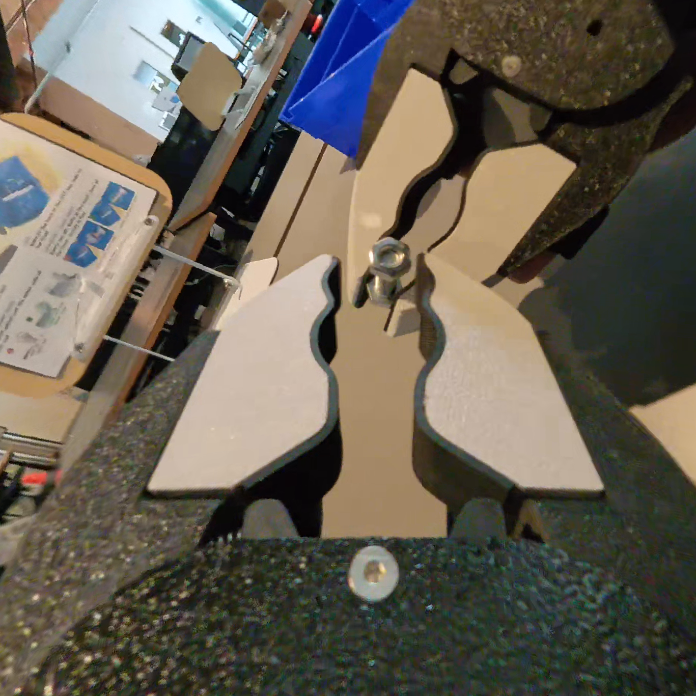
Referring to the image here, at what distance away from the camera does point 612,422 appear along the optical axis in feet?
0.241

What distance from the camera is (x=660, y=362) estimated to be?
0.167m

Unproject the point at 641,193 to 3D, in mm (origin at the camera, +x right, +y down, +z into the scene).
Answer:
(154, -82, 194)

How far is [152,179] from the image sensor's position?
59.5 cm

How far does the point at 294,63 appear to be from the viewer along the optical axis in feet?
6.277

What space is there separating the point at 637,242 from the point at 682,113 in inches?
3.07

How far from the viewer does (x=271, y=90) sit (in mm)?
1922

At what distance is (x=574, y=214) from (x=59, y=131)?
0.689 metres

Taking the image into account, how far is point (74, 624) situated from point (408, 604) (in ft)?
0.128

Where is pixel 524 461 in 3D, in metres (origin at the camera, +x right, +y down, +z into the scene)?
(0.030, 0.018, 0.069)

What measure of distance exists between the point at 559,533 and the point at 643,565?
0.011 m

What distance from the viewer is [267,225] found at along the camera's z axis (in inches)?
27.73

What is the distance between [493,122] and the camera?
136mm

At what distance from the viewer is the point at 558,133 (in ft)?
0.366

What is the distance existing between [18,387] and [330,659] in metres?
0.649

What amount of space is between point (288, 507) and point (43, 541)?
0.111 ft

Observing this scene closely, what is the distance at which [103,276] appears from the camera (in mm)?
580

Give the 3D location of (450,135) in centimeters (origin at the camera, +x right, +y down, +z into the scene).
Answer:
(3.5, -7.3, 12.8)
